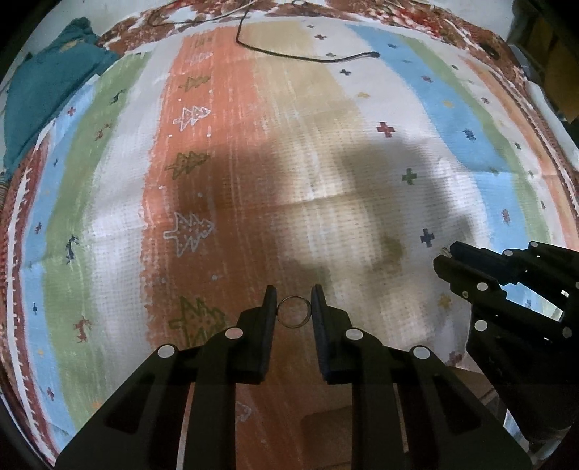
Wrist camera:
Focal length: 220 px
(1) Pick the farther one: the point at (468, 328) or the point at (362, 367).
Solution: the point at (468, 328)
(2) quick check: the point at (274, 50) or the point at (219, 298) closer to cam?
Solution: The point at (219, 298) is closer.
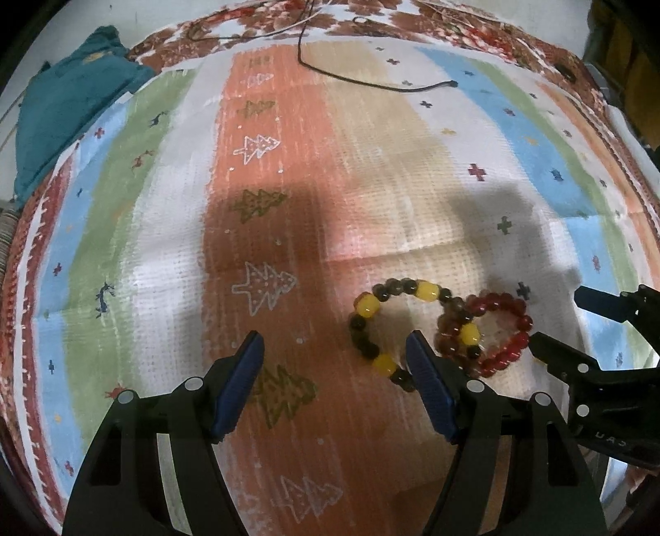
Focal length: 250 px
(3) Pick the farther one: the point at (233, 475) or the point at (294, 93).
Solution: the point at (294, 93)
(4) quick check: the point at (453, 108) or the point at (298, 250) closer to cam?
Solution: The point at (298, 250) is closer.
